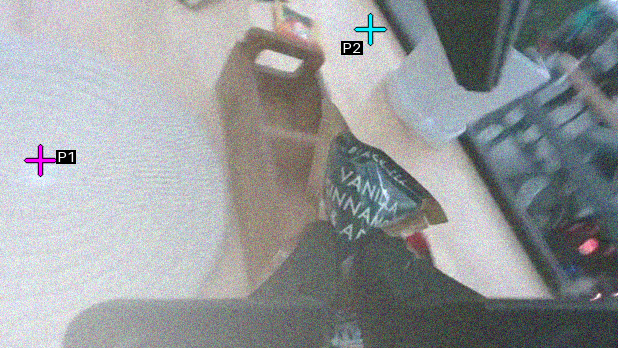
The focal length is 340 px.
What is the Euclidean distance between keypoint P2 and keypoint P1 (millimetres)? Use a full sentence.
The distance from keypoint P2 to keypoint P1 is 494 millimeters.

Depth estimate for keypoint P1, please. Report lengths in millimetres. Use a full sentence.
The depth of keypoint P1 is 174 millimeters.

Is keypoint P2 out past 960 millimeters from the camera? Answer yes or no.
No

